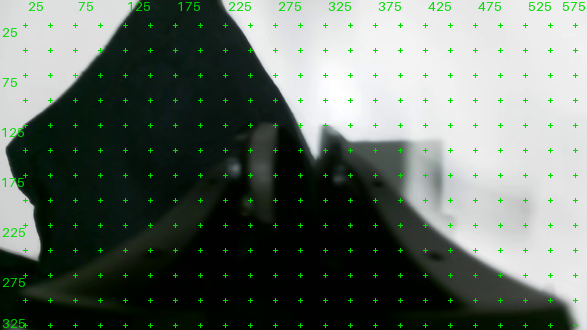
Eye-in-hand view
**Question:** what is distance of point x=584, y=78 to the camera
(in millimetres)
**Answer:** 119 mm

